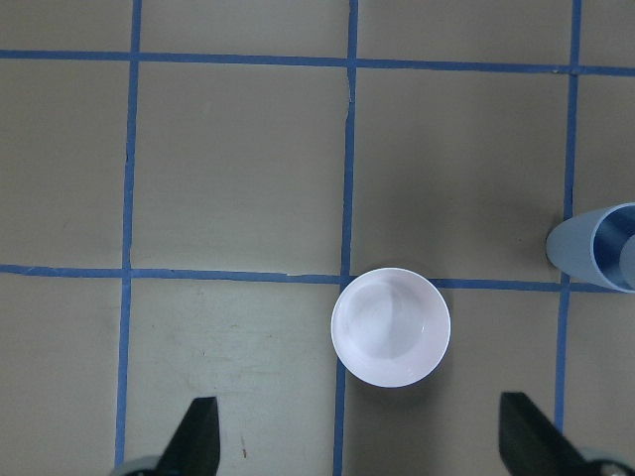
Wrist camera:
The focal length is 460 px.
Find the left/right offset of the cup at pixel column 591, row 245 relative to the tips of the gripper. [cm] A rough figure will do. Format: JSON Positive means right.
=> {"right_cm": 22}
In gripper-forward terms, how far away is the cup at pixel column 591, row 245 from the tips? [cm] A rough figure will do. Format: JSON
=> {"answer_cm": 25}
